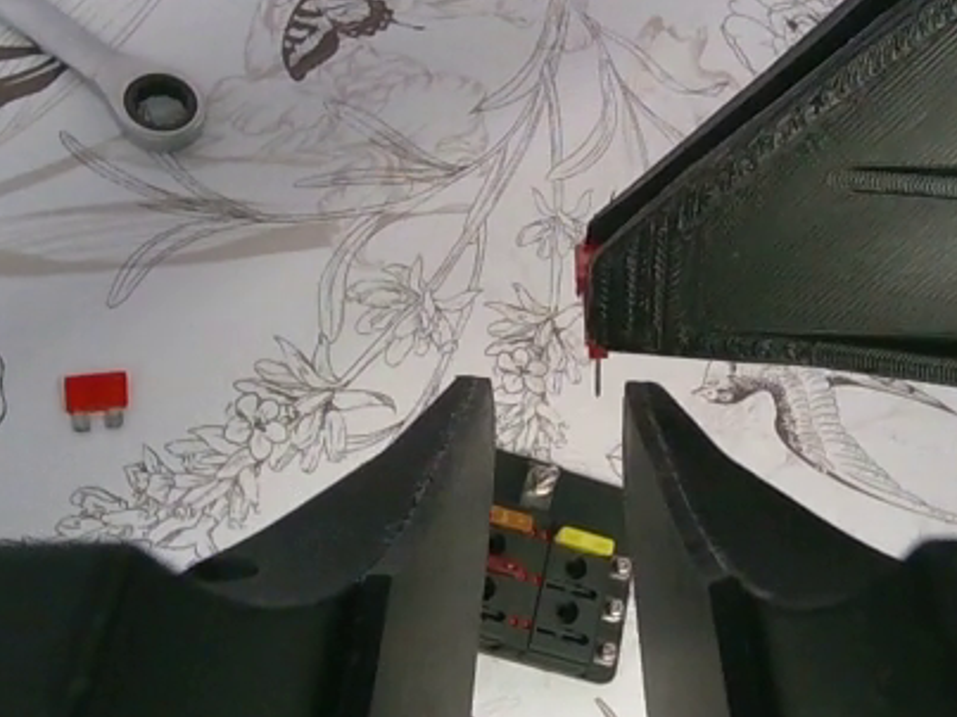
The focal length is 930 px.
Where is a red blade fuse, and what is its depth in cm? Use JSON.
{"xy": [93, 395], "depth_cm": 30.7}
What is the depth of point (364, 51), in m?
0.404
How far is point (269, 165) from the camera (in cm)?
36.6
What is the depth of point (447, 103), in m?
0.408
